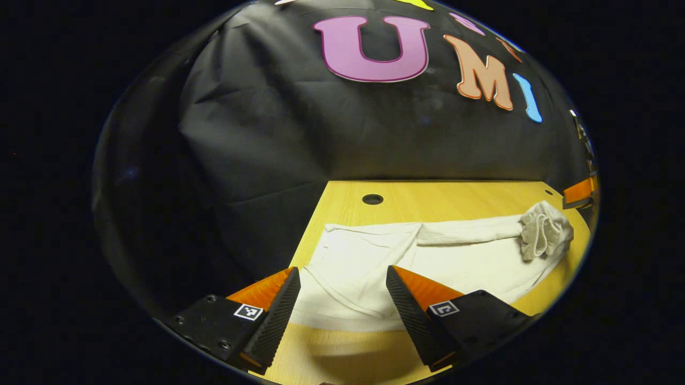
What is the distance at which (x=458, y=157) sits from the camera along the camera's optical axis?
1.458 feet

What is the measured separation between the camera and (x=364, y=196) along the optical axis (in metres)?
0.444

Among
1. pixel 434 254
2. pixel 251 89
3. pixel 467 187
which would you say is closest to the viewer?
pixel 434 254

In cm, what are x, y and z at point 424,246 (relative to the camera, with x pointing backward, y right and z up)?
(-23.2, 12.7, -8.9)

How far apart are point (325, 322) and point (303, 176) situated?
43.5 centimetres

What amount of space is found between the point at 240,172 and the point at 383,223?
1.377ft

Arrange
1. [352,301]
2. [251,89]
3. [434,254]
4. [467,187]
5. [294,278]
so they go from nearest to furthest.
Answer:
[294,278]
[352,301]
[434,254]
[251,89]
[467,187]

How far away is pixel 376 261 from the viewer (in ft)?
0.704

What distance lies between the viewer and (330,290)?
0.171 metres

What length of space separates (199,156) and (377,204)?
0.537 meters

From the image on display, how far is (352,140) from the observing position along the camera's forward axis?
0.440m

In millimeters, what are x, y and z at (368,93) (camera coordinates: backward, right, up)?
(-356, 66, 292)

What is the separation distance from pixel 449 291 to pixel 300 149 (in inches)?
18.34

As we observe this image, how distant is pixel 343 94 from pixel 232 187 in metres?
0.438

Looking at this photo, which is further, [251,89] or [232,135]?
[232,135]

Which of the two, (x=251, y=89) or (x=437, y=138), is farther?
(x=437, y=138)

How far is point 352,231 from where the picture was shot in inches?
11.46

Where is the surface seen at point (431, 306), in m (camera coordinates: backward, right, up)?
(-0.065, 0.049, -0.069)

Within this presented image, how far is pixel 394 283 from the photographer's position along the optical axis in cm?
11.8

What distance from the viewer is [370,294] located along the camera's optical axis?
0.537 feet

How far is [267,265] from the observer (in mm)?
577

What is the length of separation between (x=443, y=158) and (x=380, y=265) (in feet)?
1.423

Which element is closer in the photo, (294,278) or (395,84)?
(294,278)
